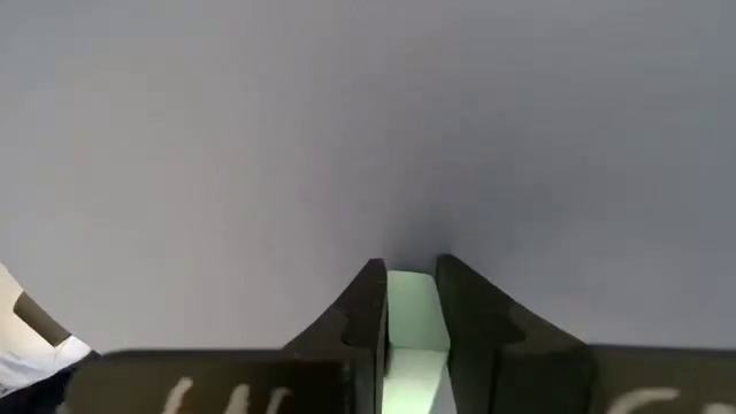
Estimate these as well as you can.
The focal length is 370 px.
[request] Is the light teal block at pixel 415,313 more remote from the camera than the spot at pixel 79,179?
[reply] no
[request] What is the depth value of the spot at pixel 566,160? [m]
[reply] ~0.077 metres
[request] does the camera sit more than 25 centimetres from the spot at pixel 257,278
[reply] no
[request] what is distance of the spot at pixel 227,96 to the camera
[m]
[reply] ~0.089 metres
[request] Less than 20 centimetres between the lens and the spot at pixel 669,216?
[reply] yes
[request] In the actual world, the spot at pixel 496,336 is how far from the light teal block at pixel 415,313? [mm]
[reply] ~26 millimetres
